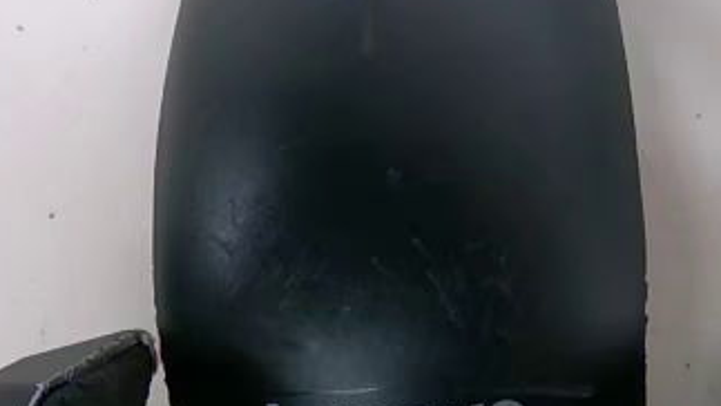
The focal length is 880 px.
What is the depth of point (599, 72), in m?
0.099
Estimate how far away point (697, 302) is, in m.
0.107
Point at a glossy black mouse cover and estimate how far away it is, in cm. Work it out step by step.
Location: (400, 242)
Edges: (155, 243), (643, 243)
Apparent size = 643 - 155 = 488 px
Physical size: about 5.5 cm
Depth = focal length * physical size / apparent size = 880 * 5.5 / 488 = 9.9 cm
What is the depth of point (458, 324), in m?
0.087
